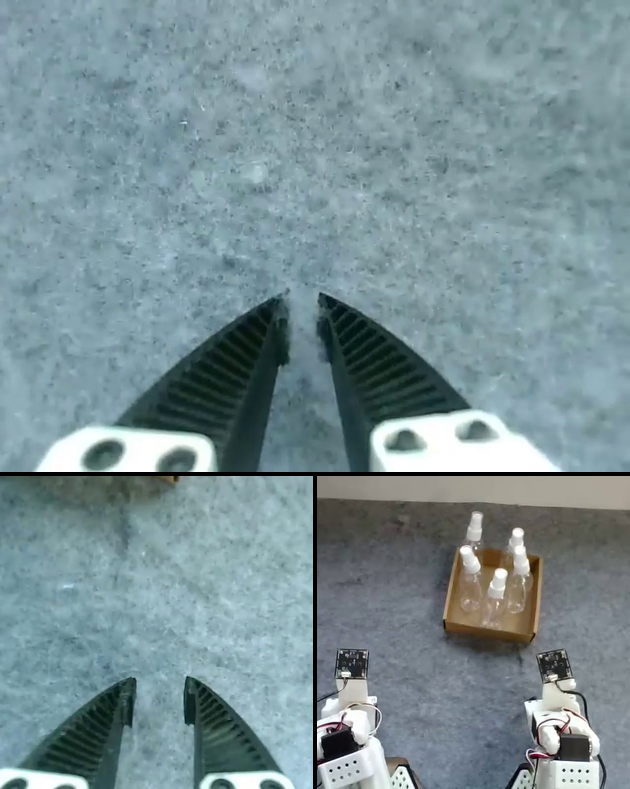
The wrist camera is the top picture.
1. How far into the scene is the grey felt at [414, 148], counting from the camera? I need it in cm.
13.0 cm
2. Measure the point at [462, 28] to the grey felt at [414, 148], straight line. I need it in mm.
36 mm
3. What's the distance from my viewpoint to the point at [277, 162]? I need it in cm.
13.7 cm
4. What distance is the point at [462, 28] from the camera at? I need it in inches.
5.0 in
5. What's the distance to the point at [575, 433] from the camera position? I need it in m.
0.120 m
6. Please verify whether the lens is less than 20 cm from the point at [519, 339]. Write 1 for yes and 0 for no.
1
